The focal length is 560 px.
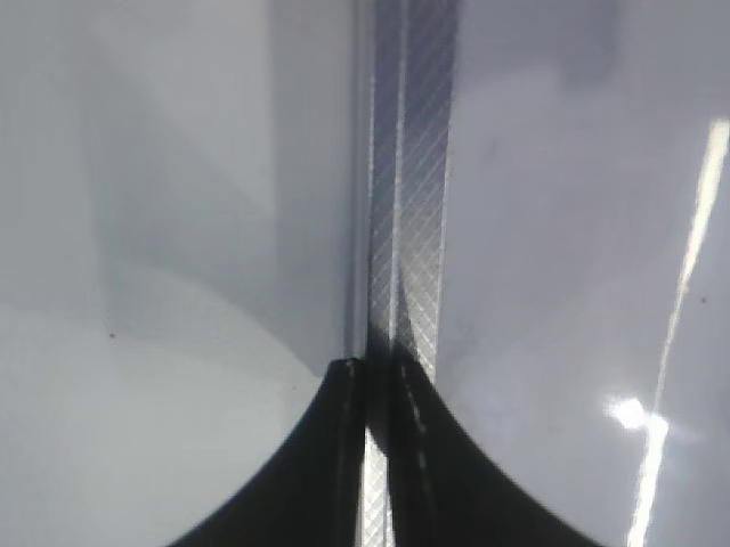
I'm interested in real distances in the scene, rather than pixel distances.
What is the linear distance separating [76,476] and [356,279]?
79 mm

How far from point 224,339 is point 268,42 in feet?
0.207

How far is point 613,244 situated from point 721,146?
0.033 meters

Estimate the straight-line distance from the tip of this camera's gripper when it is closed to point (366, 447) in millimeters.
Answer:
17

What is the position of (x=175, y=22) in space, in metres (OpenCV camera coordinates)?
(-0.034, -0.042, 0.102)

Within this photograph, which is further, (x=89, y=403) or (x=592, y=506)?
(x=592, y=506)

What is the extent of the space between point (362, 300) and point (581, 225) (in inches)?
2.08

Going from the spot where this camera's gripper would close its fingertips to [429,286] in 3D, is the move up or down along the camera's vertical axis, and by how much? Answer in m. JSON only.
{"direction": "up", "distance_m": 0.028}

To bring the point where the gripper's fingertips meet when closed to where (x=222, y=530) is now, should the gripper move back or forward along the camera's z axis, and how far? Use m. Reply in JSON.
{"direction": "back", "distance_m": 0.057}

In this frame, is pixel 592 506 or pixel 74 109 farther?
pixel 592 506

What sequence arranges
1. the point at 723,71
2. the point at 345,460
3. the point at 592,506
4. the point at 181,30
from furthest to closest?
the point at 592,506, the point at 723,71, the point at 181,30, the point at 345,460

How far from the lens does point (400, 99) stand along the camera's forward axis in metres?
0.112

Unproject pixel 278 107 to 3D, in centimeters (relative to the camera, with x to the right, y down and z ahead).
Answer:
(-1.7, -2.9, 11.0)

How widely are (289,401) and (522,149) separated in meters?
0.078

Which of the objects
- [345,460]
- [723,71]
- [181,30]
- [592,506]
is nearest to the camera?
[345,460]

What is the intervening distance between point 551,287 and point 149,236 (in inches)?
3.55

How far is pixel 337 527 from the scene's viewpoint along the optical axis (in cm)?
6.4

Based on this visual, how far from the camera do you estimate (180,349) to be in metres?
0.124

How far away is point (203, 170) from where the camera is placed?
0.367ft

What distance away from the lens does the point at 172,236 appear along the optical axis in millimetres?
115

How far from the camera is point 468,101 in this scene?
11.5cm

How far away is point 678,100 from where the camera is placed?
0.406 ft

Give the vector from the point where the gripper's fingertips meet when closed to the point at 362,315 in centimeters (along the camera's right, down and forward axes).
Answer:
(-0.3, -2.2, 0.7)

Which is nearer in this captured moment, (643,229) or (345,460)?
(345,460)

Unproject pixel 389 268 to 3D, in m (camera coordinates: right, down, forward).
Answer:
(0.005, 0.003, 0.122)

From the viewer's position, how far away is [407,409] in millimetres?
95

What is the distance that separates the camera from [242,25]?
0.104m
